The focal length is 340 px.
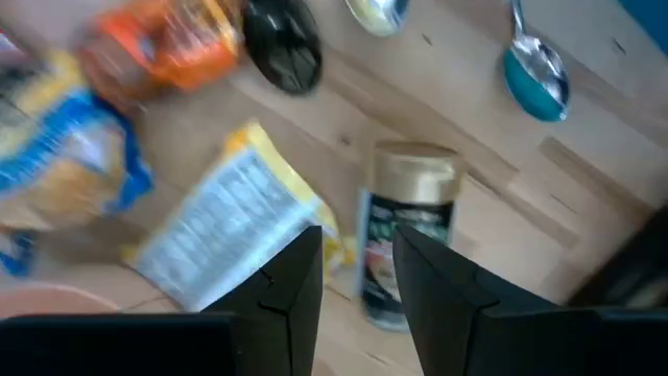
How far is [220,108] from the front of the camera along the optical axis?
0.234 meters

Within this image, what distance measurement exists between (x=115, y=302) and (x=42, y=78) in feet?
0.470

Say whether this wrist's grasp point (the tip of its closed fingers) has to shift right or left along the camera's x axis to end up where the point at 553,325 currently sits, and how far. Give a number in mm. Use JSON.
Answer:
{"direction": "right", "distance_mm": 19}

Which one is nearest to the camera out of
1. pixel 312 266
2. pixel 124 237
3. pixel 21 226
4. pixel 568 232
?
pixel 312 266

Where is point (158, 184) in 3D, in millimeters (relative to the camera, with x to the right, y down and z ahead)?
(-131, -2, 254)

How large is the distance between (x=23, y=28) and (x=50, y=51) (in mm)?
21

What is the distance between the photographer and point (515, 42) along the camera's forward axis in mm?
205

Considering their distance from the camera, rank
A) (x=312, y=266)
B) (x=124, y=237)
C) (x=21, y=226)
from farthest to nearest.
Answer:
1. (x=124, y=237)
2. (x=21, y=226)
3. (x=312, y=266)

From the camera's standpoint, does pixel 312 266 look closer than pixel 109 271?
Yes

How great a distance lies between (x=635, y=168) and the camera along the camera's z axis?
0.738 feet

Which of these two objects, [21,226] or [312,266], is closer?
[312,266]

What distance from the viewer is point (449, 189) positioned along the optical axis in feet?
0.608

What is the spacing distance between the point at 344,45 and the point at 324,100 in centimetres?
3.7

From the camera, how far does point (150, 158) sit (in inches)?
9.76

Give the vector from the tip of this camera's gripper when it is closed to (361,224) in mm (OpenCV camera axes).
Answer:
(7, 4, 99)

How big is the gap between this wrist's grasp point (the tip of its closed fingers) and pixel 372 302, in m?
0.115

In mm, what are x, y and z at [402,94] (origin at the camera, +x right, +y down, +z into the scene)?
(46, -60, 222)

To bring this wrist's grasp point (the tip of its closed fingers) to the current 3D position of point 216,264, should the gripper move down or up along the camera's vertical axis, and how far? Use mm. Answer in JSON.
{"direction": "down", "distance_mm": 34}

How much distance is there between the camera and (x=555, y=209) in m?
0.237

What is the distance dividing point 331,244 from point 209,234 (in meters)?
0.081

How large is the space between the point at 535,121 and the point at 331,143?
136 millimetres

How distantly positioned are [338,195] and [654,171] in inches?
8.38

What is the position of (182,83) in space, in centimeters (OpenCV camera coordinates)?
(-9.4, -6.4, 21.1)

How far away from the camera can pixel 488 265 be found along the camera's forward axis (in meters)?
0.253

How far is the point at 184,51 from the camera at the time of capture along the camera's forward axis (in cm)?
20.3

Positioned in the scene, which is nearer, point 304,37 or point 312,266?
point 312,266

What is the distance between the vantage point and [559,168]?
229mm
